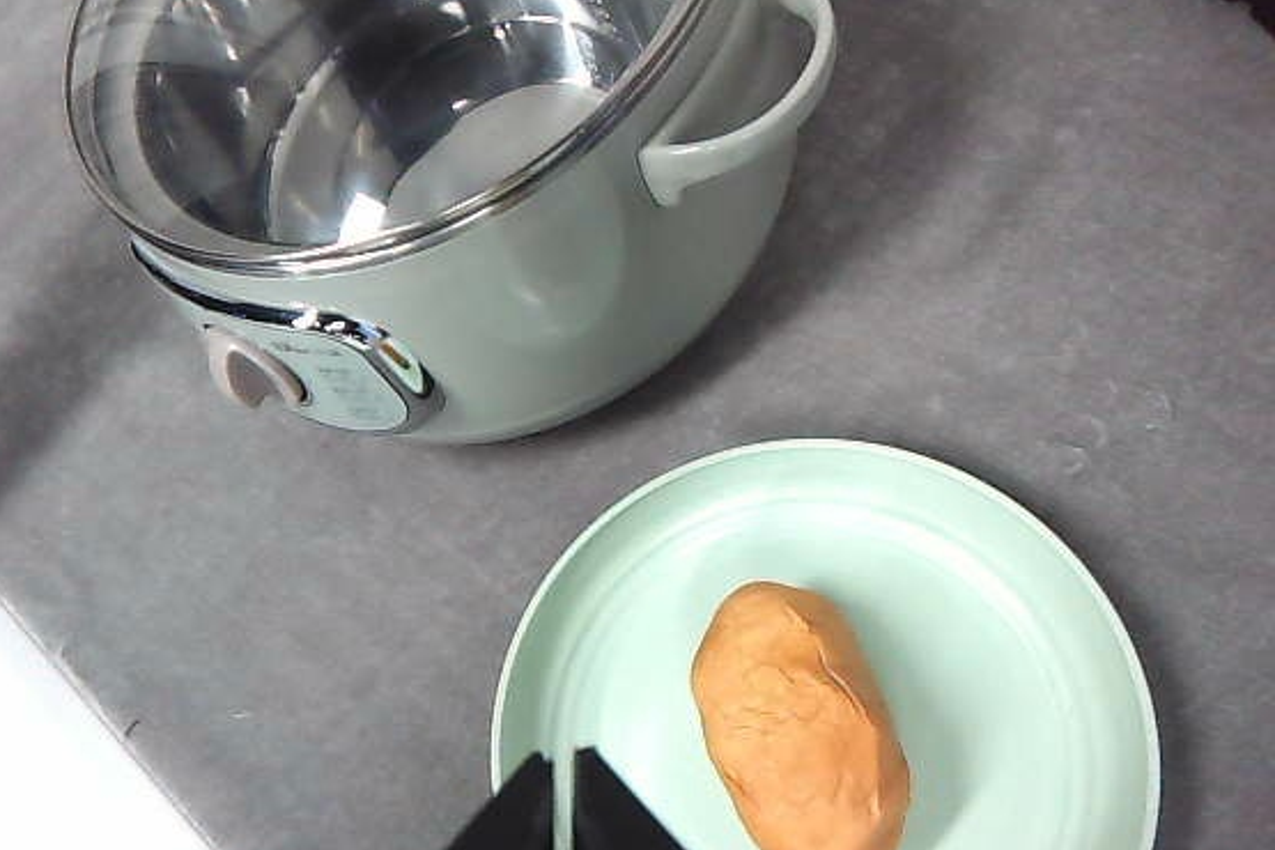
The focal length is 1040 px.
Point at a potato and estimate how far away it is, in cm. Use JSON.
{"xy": [802, 731], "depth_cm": 29.8}
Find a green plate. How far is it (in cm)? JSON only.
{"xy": [1002, 561], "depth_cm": 33.1}
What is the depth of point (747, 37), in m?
0.309
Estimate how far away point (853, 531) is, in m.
0.356
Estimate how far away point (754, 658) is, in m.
0.312
